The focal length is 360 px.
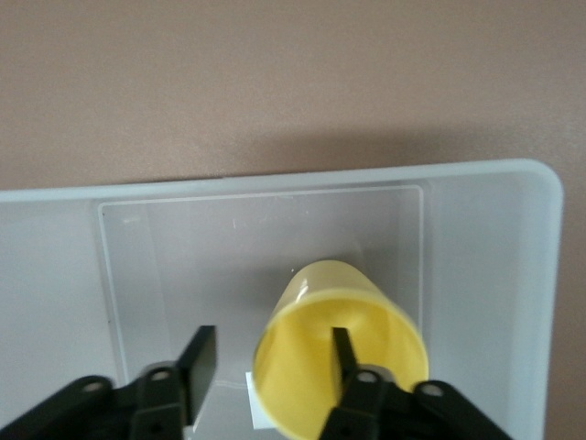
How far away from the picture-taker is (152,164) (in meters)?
0.226

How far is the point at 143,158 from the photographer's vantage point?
22.6 centimetres

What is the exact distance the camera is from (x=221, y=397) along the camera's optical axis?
0.255 meters

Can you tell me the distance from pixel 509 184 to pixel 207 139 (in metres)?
0.193

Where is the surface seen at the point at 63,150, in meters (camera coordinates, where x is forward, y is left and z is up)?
(0.226, 0.149, 0.047)

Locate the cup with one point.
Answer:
(320, 302)

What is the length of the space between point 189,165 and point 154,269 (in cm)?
7.5

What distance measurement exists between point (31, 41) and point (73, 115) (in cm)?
4.8

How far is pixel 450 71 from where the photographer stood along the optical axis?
0.696ft

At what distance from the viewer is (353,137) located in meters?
0.220

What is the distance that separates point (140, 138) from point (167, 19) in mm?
73

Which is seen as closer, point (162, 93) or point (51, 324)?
point (162, 93)

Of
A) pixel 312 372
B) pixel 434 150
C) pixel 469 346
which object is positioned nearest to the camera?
pixel 312 372

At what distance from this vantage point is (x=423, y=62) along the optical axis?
0.695 feet

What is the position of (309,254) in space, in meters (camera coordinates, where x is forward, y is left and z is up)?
(0.235, -0.009, -0.020)

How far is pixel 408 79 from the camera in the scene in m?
0.214

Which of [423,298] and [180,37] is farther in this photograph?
[423,298]

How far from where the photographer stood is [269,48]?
213mm
